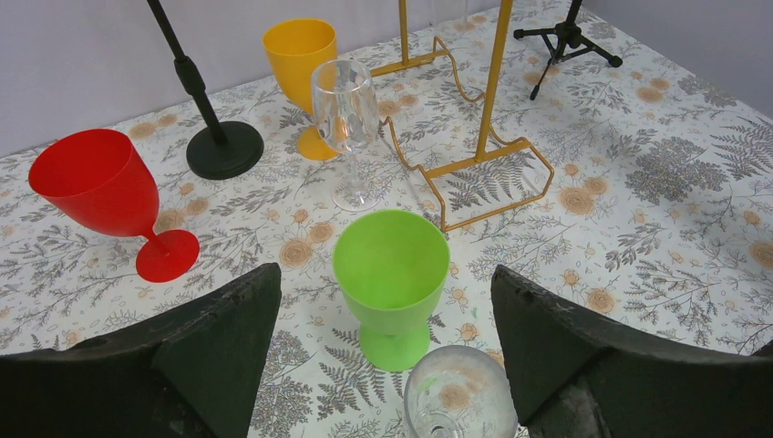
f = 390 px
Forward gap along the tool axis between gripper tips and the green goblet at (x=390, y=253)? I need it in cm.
about 11.4 centimetres
